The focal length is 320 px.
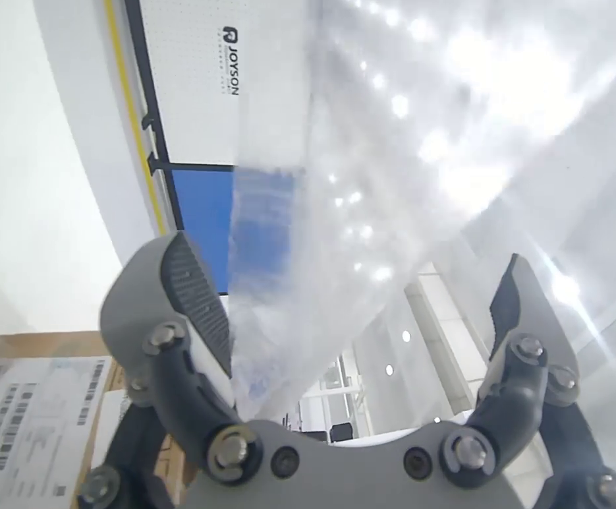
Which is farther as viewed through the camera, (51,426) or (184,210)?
(184,210)

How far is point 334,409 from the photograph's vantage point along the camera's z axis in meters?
6.036

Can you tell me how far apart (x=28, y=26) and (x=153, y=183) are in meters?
2.321

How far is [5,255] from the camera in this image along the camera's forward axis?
283 millimetres

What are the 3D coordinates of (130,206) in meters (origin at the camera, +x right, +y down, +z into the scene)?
(-1.089, -0.300, 2.053)

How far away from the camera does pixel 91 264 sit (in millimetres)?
419

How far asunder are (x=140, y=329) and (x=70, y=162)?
380mm

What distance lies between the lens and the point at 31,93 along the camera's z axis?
0.301 m

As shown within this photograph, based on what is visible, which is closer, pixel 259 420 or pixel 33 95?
pixel 259 420

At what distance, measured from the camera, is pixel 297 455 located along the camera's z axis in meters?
0.063

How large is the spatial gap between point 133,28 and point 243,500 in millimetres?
2425

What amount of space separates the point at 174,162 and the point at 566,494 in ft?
8.876

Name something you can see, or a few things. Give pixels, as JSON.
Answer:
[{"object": "strip", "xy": [383, 156]}]

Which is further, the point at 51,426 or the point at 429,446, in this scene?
the point at 51,426

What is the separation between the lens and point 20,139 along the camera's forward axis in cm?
29.3

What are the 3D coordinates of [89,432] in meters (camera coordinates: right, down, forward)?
(-0.142, 0.116, 0.221)

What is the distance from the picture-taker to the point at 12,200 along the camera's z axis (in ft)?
0.950

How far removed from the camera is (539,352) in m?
0.073
